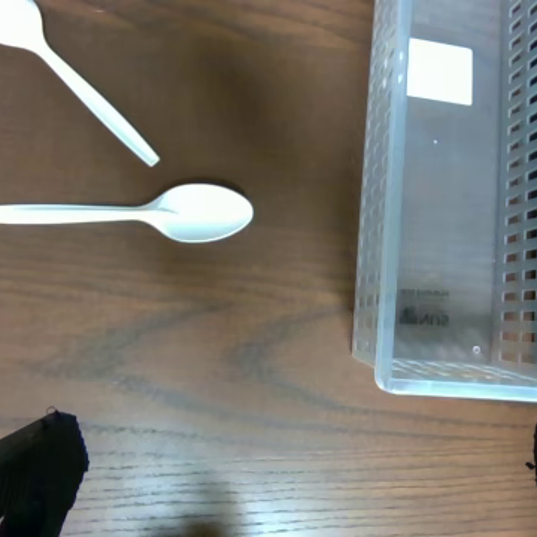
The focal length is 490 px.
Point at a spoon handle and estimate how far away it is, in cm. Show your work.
Position in the image: (96, 103)
Edges: (41, 48), (155, 162)
Size in the image = √((155 − 41)² + (162 − 48)²) = 161 px
Physical size ≈ 10.0 cm
Distance from the camera = focal length × physical size / size in the image = 490 × 10.0 / 161 = 30.4 cm
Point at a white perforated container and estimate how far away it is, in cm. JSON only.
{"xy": [484, 266], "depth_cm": 34.6}
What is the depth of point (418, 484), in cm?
32.1
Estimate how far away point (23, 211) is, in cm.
29.1
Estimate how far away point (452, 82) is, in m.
0.36
